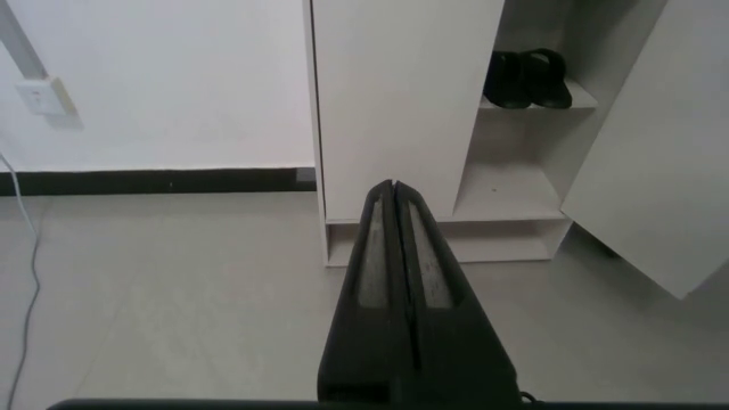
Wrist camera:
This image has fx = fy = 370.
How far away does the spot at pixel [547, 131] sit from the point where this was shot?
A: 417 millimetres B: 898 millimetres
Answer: B
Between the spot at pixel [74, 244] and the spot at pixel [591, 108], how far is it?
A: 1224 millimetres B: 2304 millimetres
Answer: A
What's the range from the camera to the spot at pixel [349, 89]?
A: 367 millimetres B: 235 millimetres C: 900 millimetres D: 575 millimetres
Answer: D
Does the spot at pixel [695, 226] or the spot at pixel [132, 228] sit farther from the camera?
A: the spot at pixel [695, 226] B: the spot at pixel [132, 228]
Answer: B
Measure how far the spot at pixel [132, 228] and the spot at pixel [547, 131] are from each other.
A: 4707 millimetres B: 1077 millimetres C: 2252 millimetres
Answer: B
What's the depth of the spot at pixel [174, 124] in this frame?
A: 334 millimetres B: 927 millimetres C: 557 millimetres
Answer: B
